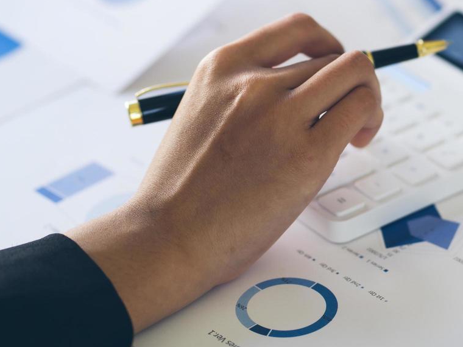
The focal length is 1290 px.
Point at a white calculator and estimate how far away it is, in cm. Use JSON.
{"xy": [452, 124], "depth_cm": 55.1}
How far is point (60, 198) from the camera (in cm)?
51.9
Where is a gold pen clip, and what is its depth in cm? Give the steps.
Location: (141, 92)
Edge pixels: (127, 115), (187, 80)
Apparent span = sqrt((187 - 127)^2 + (115 - 80)^2) = 69 px
True span: about 2.7 cm
Depth = focal length * true span / apparent span = 1290 * 2.7 / 69 = 50.5 cm
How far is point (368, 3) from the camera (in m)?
0.667
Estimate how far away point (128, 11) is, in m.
0.614
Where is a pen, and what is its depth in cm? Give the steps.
Location: (172, 98)
Edge pixels: (129, 109), (449, 42)
Apparent span = sqrt((449 - 129)^2 + (109 - 42)^2) = 327 px
True span: about 13.0 cm
Depth = focal length * true span / apparent span = 1290 * 13.0 / 327 = 51.3 cm
